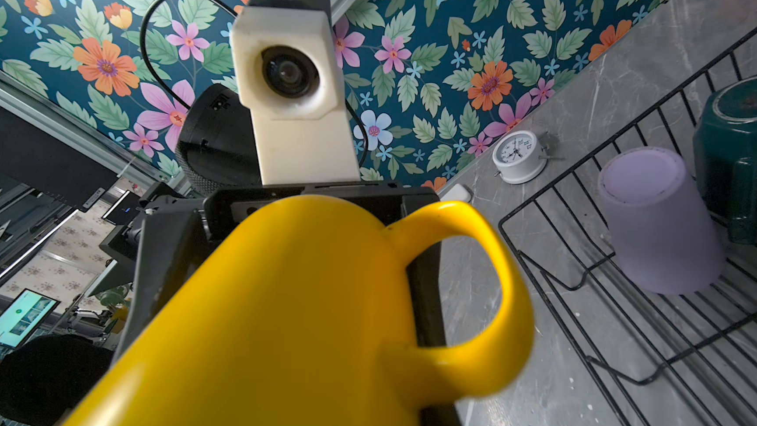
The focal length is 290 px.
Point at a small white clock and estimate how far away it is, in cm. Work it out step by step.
Position in the image: (518, 155)
Endpoints: (509, 134), (531, 179)
Span in the image = sqrt((531 - 509)^2 + (179 - 134)^2) = 50 px
Actual span: about 9.3 cm
Distance from the camera = focal length * actual span / span in the image = 290 * 9.3 / 50 = 53.9 cm
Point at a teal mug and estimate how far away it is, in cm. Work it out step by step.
Position in the image: (752, 133)
Endpoints: (751, 77), (751, 243)
Span in the image = 243 - 77 = 166 px
Actual span: about 13.3 cm
Distance from the camera = focal length * actual span / span in the image = 290 * 13.3 / 166 = 23.2 cm
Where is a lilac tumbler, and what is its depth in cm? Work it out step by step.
Position in the image: (667, 246)
Endpoints: (629, 150), (684, 293)
Span in the image = sqrt((684 - 629)^2 + (293 - 150)^2) = 153 px
Actual span: about 14.3 cm
Distance from the camera = focal length * actual span / span in the image = 290 * 14.3 / 153 = 27.1 cm
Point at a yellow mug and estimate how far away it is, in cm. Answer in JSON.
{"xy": [277, 374], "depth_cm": 5.6}
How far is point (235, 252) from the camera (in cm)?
7.6
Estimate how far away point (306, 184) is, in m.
0.155
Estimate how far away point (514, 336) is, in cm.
6.4
